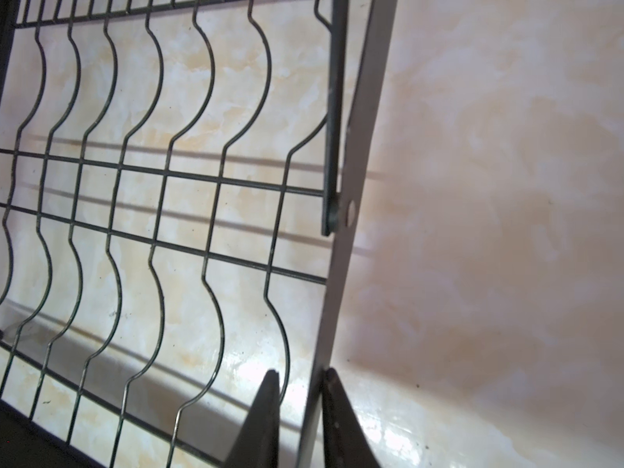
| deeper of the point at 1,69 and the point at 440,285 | The point at 1,69 |
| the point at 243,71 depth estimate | 15.2 centimetres |
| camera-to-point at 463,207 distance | 12.5 centimetres |
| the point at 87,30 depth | 18.9 centimetres |
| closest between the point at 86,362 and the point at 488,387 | The point at 488,387 |
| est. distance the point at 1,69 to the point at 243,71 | 18.2 centimetres |
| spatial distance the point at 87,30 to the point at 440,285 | 29.0 centimetres |
